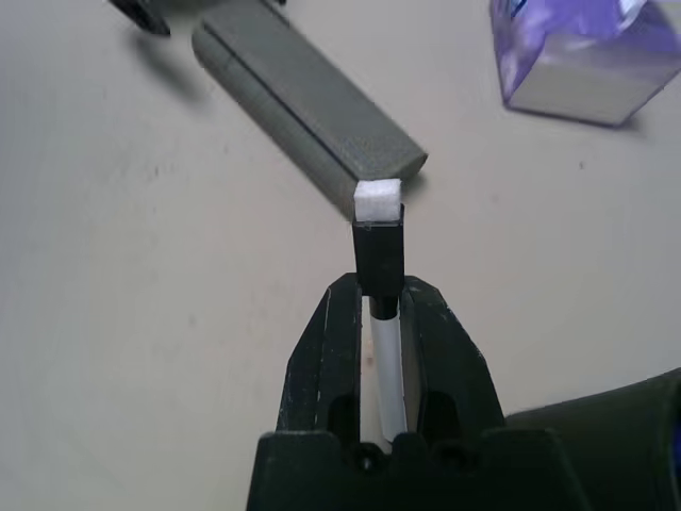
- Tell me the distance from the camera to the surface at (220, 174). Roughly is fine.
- 9 in
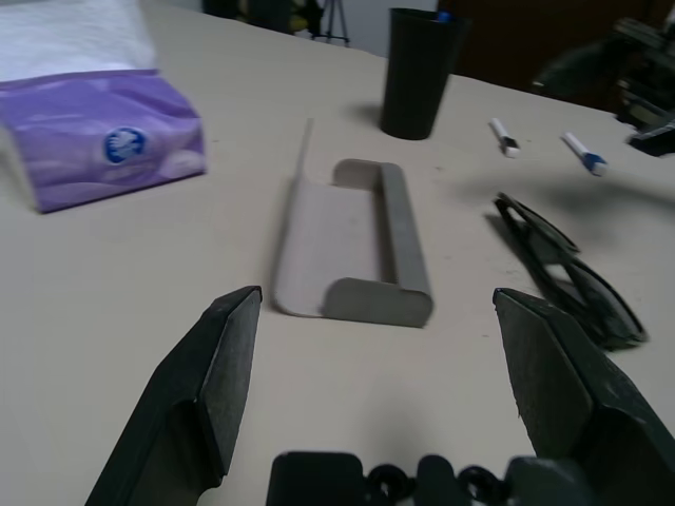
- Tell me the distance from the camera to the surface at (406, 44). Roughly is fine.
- 15 in
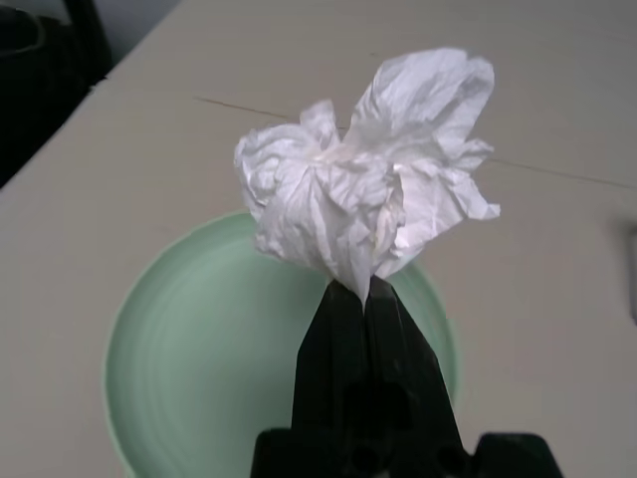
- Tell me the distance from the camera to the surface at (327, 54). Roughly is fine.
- 18 in
